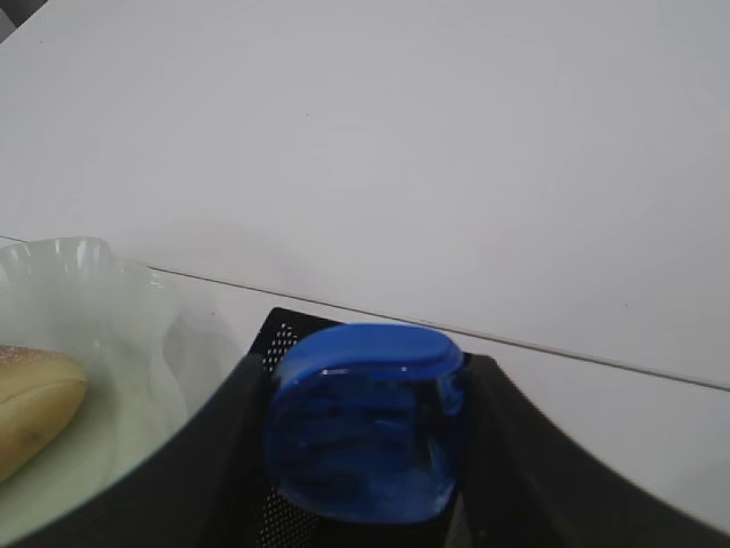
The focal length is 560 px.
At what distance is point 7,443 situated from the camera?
0.850 feet

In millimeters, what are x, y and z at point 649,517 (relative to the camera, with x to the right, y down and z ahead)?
(32, 30, 64)

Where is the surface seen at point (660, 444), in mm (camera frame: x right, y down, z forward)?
(118, 77, 226)

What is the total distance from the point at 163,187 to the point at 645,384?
13.11 inches

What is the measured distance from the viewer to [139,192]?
41.5 centimetres

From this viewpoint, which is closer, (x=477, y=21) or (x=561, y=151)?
(x=561, y=151)

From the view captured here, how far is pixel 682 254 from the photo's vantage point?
0.28m

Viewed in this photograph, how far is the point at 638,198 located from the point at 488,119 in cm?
11.1

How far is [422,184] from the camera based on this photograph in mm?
349

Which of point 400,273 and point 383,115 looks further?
point 383,115

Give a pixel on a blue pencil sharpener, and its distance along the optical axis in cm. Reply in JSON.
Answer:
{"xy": [363, 420], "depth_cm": 10.2}

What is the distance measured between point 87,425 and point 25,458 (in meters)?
0.03

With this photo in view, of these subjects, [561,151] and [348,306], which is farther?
[561,151]

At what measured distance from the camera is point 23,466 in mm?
287

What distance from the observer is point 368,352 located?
10.3 centimetres

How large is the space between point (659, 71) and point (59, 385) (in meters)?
0.39

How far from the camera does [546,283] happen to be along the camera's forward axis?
28.4 centimetres

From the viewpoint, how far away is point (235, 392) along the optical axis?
9.8cm
